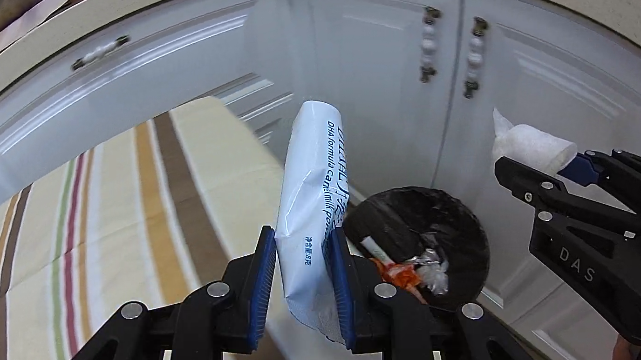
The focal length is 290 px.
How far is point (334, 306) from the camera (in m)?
0.094
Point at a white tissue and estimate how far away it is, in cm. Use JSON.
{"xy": [542, 151], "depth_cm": 12.4}
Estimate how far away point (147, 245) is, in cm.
21.5
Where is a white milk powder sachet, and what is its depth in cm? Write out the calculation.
Location: (314, 199)
Endpoints: (278, 219), (341, 222)
Size in pixels = sqrt((341 - 278)^2 + (222 - 219)^2) = 63 px
True size ≈ 2.8 cm
Depth = focal length * true size / size in pixels = 290 * 2.8 / 63 = 12.9 cm
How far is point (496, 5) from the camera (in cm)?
26.0
